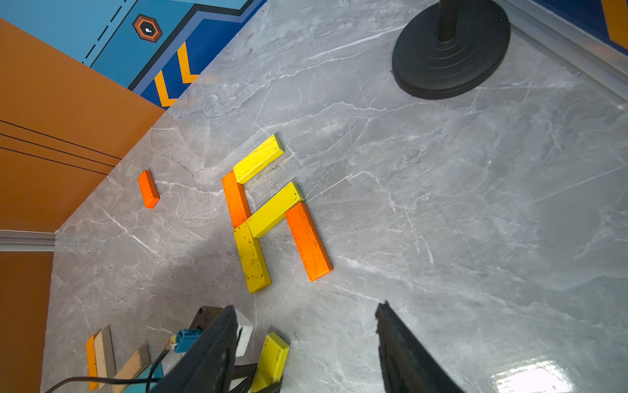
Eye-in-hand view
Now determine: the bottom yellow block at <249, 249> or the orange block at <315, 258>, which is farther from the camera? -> the bottom yellow block
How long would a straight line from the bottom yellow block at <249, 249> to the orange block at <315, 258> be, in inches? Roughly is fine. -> about 4 in
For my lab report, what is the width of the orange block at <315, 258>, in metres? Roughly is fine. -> about 0.03 m
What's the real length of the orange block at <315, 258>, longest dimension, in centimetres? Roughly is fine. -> about 9 cm
